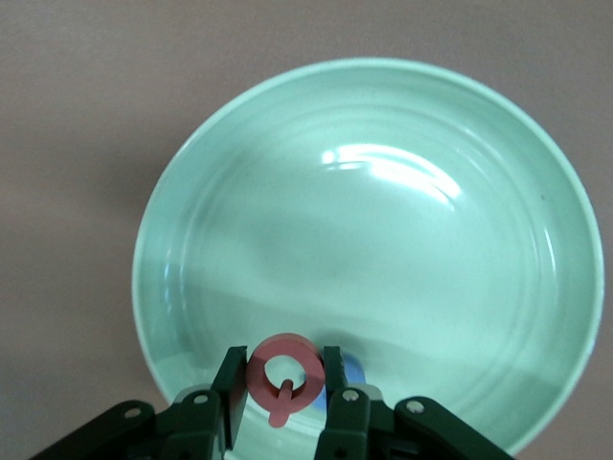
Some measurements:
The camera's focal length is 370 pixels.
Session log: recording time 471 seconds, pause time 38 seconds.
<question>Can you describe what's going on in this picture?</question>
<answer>A black two-fingered gripper has a reddish-pink piece shaped like a letter Q between its fingers, above a pale green dish. A blue object is partly hidden behind the gripper, and the dish sits on a plain brownish-grey surface.</answer>
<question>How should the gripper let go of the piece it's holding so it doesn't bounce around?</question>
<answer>Lower it close to the surface beneath before gently opening the fingers.</answer>
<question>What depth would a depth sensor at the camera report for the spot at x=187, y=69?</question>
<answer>~16.6cm.</answer>
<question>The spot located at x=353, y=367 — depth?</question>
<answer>~18.0cm.</answer>
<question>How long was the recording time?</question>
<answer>471 seconds</answer>
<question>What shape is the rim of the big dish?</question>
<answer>The dish's rim is round.</answer>
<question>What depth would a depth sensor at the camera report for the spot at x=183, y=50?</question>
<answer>~16.4cm.</answer>
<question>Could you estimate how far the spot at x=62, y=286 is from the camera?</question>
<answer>~18.8cm.</answer>
